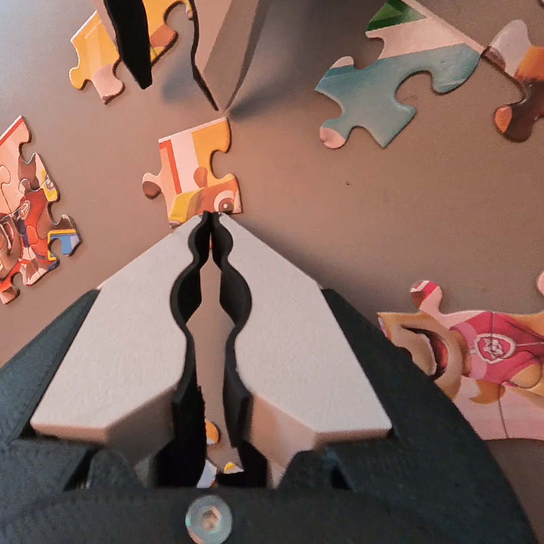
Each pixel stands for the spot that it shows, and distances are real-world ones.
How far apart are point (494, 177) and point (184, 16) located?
13.1 cm

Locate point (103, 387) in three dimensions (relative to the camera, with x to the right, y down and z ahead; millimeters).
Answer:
(-32, 22, 67)

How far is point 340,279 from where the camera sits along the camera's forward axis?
0.141m

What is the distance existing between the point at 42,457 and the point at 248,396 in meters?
0.035

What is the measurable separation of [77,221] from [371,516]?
17.1cm

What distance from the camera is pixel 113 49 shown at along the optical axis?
15.7 centimetres

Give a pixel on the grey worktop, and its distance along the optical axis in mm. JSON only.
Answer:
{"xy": [323, 221], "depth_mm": 142}

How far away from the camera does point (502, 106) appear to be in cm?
12.6

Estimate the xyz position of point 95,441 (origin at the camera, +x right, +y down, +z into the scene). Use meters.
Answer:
(-0.030, 0.028, 0.060)

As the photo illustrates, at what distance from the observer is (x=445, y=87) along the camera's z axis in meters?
0.128

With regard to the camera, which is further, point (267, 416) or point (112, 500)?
point (267, 416)

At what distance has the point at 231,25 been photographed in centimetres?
10.2

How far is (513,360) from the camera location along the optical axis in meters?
0.130

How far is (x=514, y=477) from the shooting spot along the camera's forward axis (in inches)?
5.23

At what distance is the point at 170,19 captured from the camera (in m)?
0.151

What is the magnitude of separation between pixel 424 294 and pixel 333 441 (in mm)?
82

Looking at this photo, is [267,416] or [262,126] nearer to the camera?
[267,416]
